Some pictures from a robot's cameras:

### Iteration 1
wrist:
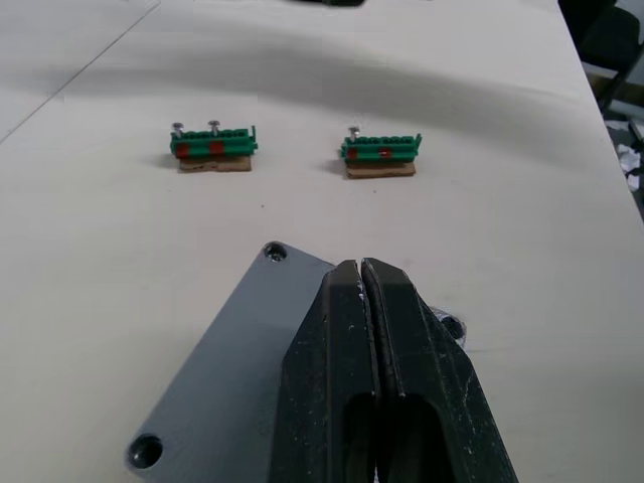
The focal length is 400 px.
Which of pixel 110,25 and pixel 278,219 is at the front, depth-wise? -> Pixel 278,219
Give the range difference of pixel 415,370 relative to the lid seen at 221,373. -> Approx. -4.9 cm

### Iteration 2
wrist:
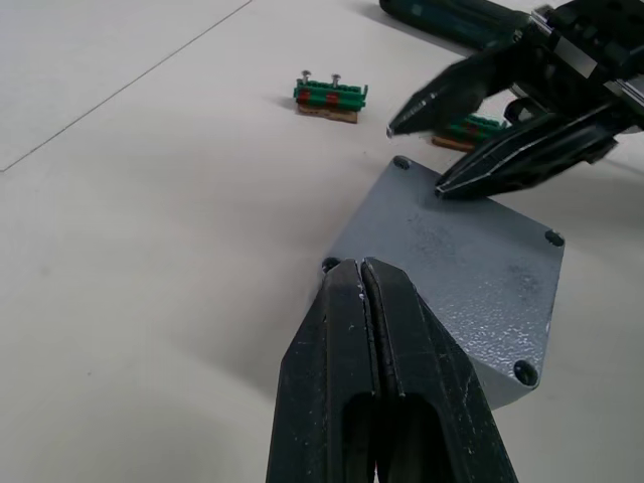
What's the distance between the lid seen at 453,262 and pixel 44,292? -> Approx. 16.4 cm
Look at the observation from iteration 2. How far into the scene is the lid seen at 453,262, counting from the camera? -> Approx. 13.8 cm
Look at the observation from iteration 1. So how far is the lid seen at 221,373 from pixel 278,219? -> Approx. 11.8 cm
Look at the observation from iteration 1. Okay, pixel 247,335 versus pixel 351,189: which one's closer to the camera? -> Pixel 247,335
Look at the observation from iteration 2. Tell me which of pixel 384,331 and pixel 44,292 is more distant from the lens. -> Pixel 44,292
